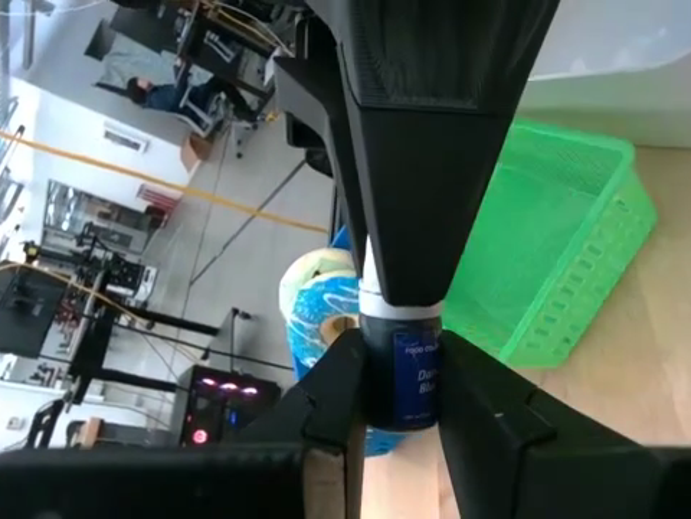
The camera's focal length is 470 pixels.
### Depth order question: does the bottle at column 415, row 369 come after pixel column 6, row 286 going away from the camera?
No.

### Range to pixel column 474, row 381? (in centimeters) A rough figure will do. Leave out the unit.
8

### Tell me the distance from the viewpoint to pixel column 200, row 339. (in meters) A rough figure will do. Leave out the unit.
3.49

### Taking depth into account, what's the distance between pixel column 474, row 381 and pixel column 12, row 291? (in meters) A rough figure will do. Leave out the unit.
3.03

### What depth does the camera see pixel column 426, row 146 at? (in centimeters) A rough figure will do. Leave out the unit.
8

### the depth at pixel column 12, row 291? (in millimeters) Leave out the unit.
2508

